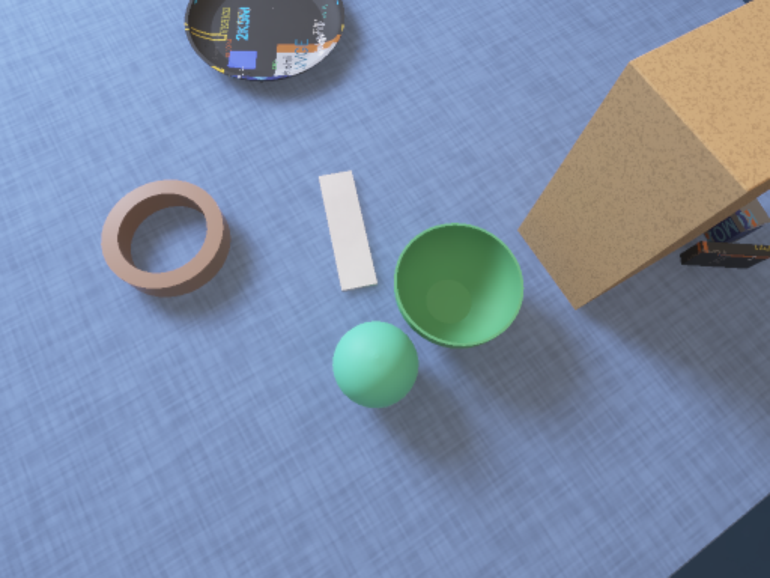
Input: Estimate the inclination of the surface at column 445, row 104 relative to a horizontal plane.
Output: 0°.
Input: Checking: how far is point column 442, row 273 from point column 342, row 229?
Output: 101 mm.
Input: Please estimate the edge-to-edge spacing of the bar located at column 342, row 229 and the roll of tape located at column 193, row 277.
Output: 90 mm.
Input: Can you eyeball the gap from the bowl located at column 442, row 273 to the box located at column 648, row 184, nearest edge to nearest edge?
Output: 43 mm.
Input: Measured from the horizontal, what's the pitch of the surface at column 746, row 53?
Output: 0°.
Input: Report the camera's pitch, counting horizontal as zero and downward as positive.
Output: 71°.
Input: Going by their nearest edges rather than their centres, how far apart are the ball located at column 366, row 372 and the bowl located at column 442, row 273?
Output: 6 mm.
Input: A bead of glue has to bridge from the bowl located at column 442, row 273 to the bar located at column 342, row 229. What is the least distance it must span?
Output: 28 mm.
